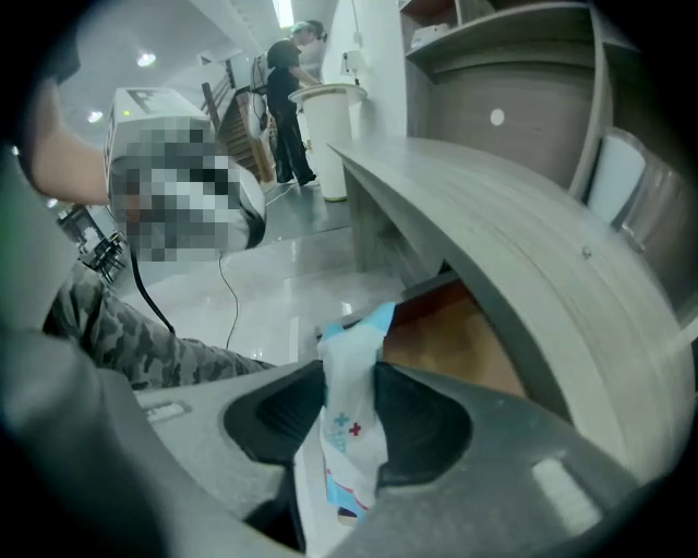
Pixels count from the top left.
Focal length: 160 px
1. Along the optical axis, what's the offset from the small white-and-blue sachet at pixel [348, 429] to point [273, 227]?
(a) 0.154 meters (b) 0.274 meters (c) 0.866 meters (d) 0.487 meters
c
2. depth of point [337, 425]
(a) 0.167 meters (b) 0.041 meters (c) 0.083 meters (d) 0.021 meters
c
3. Depth reading at point [473, 214]?
(a) 0.155 meters (b) 0.079 meters
b
4. Quick one: depth of point [411, 192]?
(a) 0.103 meters (b) 0.058 meters (c) 0.032 meters
a
5. Depth of point [312, 314] from the viewer?
(a) 0.592 meters (b) 0.886 meters
b
